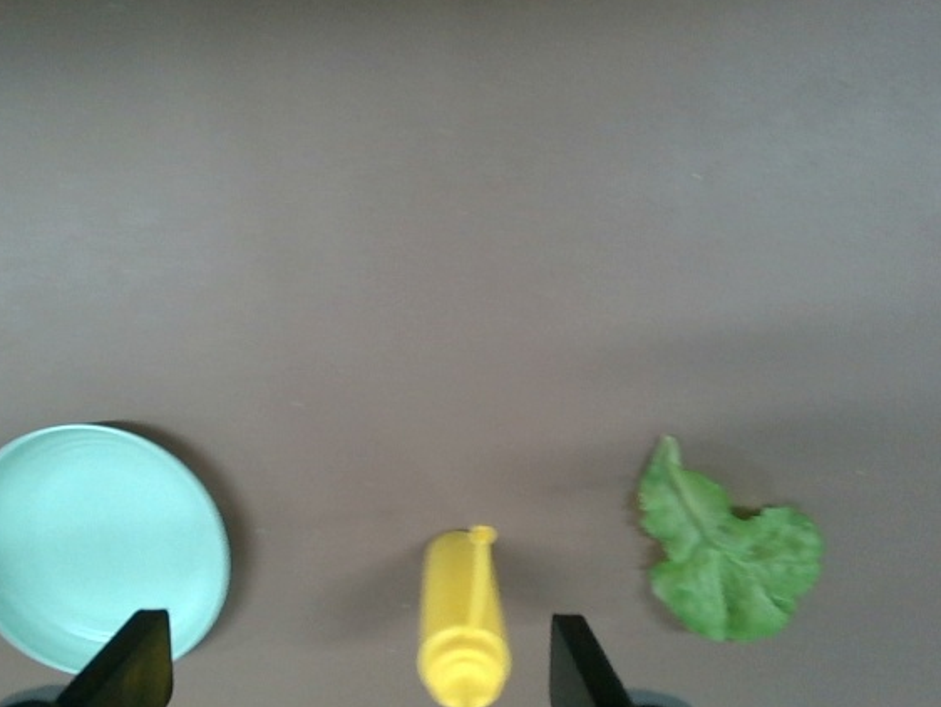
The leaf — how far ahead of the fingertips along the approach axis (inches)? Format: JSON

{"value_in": 11.4}

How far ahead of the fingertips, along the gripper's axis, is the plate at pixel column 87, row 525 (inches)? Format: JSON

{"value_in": 12.6}

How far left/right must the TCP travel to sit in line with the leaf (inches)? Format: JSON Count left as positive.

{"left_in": -9.8}

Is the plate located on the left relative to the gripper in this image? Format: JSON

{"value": true}

